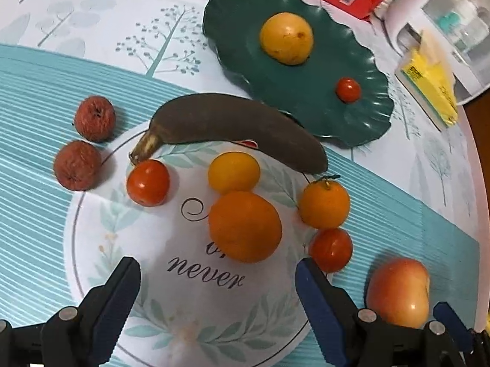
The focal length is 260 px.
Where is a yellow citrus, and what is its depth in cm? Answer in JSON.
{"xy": [233, 171], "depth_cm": 16.6}
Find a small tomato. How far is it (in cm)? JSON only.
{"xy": [348, 89], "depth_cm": 23.4}
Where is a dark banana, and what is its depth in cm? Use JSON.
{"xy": [237, 127], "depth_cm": 18.1}
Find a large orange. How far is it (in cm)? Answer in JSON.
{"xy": [245, 226], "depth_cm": 14.8}
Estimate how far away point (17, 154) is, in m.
0.156
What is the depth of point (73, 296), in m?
0.142
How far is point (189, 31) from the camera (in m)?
0.232
